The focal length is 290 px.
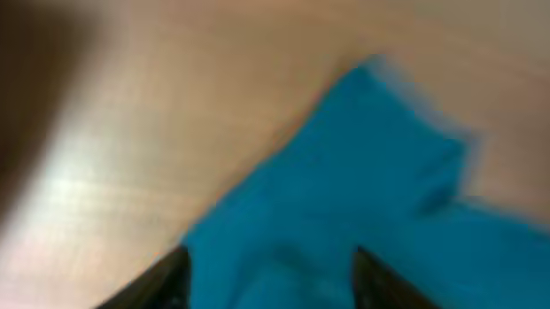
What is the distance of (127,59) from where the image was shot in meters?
0.24

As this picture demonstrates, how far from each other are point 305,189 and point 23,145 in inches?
8.87

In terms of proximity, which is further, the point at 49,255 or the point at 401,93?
the point at 401,93

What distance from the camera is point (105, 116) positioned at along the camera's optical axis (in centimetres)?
23.1

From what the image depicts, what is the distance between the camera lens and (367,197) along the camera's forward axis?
0.889 ft

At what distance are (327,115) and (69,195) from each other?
0.23 meters

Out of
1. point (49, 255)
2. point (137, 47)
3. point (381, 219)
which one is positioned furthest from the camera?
point (381, 219)

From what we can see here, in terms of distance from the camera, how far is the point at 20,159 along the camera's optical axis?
212 millimetres

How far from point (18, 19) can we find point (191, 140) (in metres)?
0.17

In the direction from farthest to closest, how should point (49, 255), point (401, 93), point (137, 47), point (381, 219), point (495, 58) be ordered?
point (495, 58)
point (401, 93)
point (381, 219)
point (137, 47)
point (49, 255)

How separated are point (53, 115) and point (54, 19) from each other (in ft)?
0.27

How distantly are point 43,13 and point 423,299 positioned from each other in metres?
0.32

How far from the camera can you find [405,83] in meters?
0.30

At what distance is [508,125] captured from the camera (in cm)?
32.7

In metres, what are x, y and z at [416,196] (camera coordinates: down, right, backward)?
(0.041, 0.140, -0.283)

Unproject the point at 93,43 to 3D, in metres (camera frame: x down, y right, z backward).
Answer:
(-0.092, -0.152, -0.237)

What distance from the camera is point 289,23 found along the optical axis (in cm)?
28.4

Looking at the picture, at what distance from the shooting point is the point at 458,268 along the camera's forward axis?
0.28 metres

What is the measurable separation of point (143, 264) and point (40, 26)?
209 millimetres

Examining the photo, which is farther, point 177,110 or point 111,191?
point 177,110

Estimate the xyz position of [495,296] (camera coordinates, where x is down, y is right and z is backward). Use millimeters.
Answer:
(143, 223, -288)

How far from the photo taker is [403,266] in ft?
0.89

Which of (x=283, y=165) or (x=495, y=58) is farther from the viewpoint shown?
(x=495, y=58)
